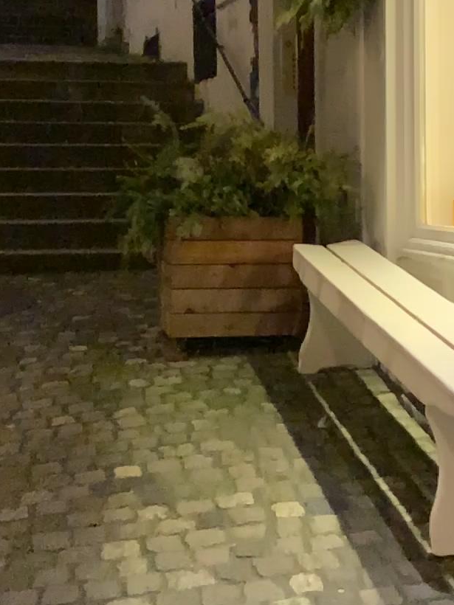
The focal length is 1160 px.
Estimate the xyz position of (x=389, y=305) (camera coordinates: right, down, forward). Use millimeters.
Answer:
(482, 8, 3477)

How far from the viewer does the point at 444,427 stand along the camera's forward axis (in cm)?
281

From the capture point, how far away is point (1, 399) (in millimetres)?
4113

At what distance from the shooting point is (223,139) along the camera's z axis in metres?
4.64

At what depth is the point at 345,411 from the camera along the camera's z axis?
3.84 metres

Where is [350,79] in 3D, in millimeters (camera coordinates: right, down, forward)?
(489, -881, 4533)

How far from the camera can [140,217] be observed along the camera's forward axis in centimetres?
470

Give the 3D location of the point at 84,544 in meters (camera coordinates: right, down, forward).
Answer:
(-0.35, 0.59, 2.96)

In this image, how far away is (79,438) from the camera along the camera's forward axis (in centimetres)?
371

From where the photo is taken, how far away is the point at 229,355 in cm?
454

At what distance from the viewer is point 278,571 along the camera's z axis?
2.77 m

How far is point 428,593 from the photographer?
2631 millimetres
